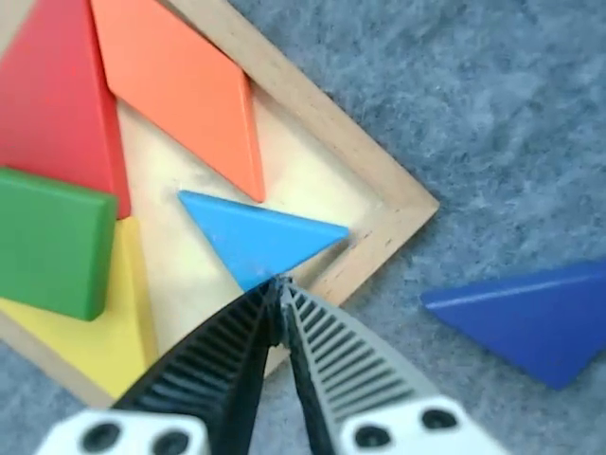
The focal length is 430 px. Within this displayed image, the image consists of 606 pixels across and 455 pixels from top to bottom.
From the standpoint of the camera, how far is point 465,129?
112mm

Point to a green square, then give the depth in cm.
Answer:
(52, 238), 11.1 cm

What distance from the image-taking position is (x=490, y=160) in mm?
113

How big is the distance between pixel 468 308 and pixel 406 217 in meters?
0.030

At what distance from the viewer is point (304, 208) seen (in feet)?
0.392

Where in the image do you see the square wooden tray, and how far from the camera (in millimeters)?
(381, 190), 111 millimeters

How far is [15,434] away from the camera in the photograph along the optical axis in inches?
5.86

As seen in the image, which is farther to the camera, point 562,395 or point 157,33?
point 562,395

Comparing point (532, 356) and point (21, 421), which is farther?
point (21, 421)

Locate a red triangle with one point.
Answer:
(52, 95)

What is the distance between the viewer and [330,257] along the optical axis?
0.122 m

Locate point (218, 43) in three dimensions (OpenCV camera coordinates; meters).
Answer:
(-0.021, -0.045, 0.105)

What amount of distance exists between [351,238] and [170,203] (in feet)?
0.172

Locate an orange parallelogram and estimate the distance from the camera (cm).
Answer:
[181, 95], 10.7 cm

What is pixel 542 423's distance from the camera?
0.130 m

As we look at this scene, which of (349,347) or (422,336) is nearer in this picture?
(349,347)

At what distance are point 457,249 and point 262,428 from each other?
84mm

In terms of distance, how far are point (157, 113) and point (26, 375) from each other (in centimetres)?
10.2

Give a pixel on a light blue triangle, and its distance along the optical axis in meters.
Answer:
(260, 242), 0.117 meters

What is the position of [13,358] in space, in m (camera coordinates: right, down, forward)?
(-0.096, 0.043, 0.141)

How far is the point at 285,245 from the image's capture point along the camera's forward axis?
0.116 meters

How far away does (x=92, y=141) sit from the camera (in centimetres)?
11.2
